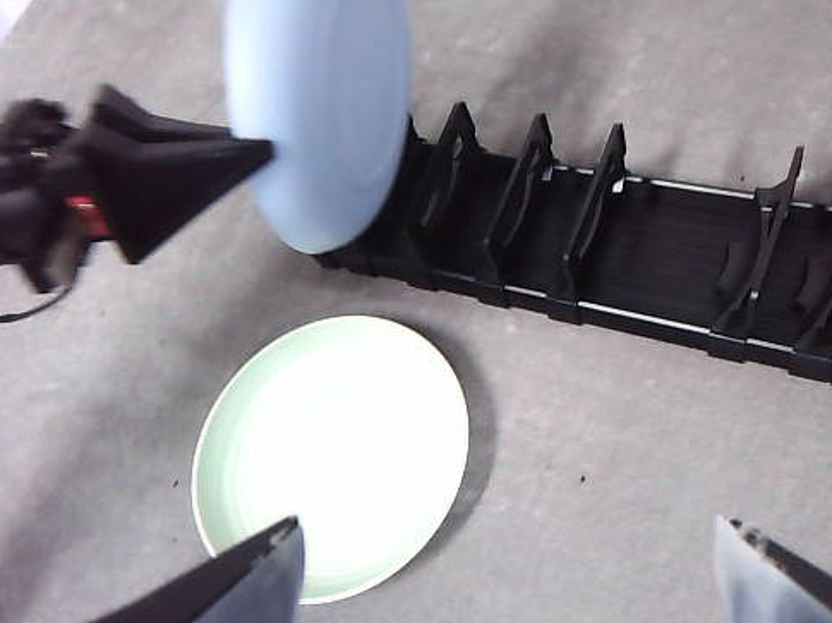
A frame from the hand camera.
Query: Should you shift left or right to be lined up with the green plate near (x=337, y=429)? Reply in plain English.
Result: Pretty sure it's left.
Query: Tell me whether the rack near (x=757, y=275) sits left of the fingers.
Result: No
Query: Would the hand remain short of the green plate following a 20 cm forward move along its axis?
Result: Yes
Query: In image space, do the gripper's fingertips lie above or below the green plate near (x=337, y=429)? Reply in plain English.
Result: In the picture, the gripper's fingertips are below the green plate near (x=337, y=429).
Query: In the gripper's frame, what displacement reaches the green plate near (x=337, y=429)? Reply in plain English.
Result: Move the gripper 13.2 cm to the left, 15.4 cm down and 38.7 cm forward.
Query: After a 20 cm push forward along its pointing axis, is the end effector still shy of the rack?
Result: Yes
